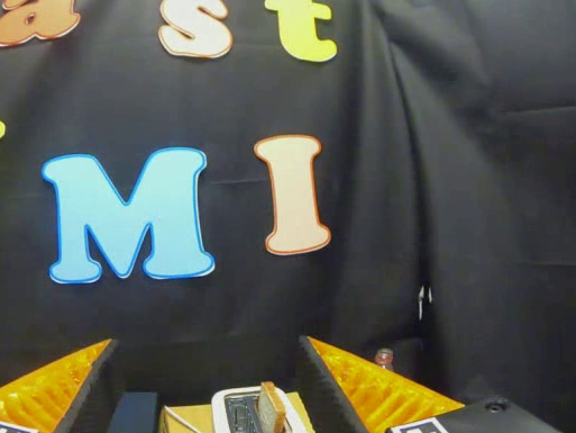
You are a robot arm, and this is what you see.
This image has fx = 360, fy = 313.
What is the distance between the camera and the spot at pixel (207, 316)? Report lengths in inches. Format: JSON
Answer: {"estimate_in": 29.9}
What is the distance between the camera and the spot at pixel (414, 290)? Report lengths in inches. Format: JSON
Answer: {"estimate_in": 35.3}
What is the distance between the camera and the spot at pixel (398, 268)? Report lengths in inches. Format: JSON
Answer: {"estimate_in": 35.8}
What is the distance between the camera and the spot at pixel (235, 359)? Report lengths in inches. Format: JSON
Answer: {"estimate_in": 30.9}
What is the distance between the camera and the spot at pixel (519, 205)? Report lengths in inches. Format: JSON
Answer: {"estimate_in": 27.8}
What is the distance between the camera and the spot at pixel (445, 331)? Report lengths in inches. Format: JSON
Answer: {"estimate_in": 31.2}
